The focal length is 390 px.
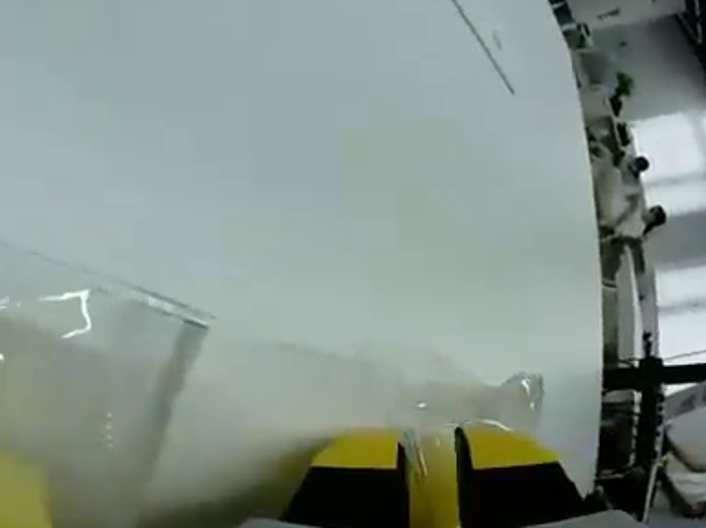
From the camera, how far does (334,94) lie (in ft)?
0.429

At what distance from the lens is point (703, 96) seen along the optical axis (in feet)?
10.975

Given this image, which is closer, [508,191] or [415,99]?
[415,99]

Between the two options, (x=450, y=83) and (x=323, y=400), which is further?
(x=450, y=83)

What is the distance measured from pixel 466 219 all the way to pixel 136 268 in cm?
16.3

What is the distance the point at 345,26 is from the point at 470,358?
164 millimetres

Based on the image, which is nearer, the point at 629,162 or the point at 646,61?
the point at 629,162

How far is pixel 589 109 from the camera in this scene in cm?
322.6

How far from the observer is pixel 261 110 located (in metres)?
0.107

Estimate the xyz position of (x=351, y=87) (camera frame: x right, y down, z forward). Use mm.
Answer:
(-3, -67, 138)

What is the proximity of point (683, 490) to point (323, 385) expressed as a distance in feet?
7.125

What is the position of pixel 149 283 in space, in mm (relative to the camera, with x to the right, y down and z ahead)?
(-47, 5, 80)

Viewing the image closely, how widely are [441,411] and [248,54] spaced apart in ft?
0.516

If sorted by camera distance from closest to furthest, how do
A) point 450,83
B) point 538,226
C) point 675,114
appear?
point 450,83 → point 538,226 → point 675,114

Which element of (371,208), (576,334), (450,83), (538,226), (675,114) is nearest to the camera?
(371,208)

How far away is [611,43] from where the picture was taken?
14.443ft

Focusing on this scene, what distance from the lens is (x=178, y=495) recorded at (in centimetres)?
7.5

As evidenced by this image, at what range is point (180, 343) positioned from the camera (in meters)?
0.084

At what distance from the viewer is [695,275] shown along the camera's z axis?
3161 millimetres

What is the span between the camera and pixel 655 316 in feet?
11.038

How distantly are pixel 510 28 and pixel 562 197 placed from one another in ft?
0.662

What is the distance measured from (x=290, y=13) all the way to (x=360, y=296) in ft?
0.336

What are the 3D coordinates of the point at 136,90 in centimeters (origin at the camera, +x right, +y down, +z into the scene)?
(-5.5, -4.0, 7.8)
